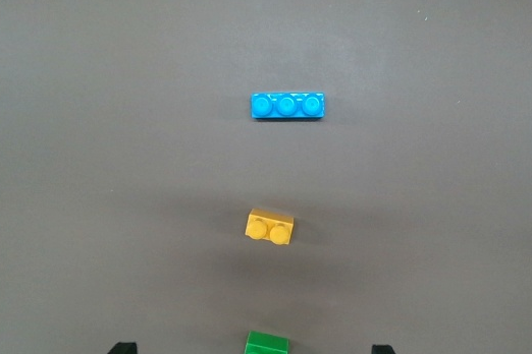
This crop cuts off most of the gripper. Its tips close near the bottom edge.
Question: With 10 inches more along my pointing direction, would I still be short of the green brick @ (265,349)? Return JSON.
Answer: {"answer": true}

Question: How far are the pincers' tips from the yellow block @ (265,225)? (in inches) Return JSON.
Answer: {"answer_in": 14.8}

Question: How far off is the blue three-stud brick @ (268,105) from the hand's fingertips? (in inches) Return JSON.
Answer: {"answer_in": 15.0}

